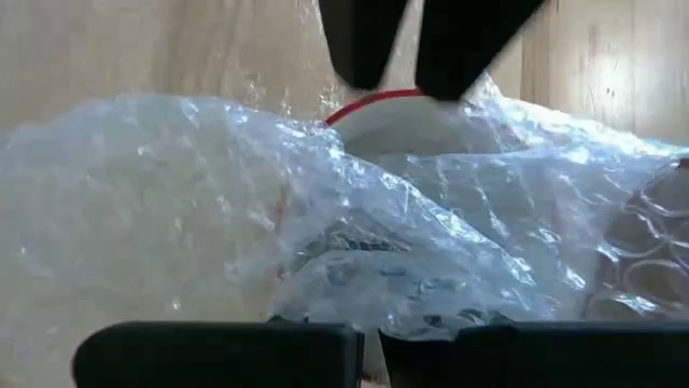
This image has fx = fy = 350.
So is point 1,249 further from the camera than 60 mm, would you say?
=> yes
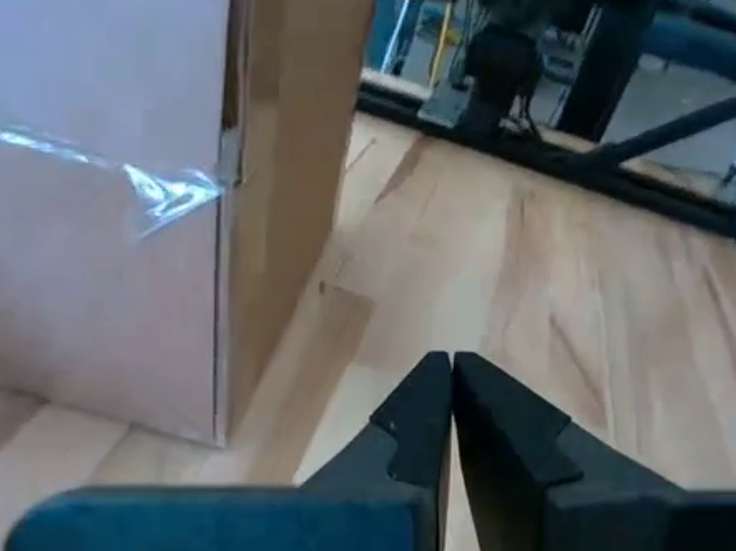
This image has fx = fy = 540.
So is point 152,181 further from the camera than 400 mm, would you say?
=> no
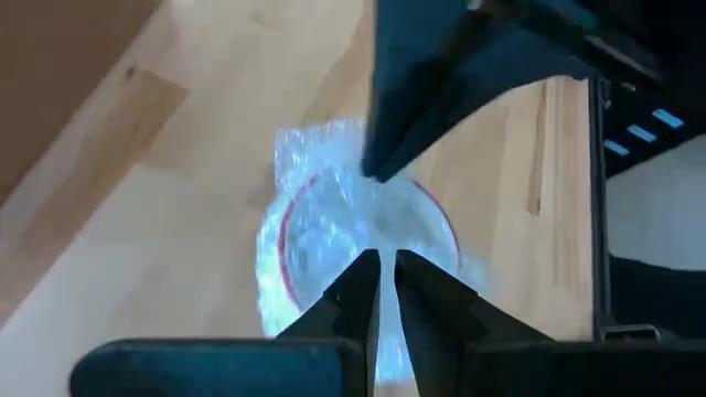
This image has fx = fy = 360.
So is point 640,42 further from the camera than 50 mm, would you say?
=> yes
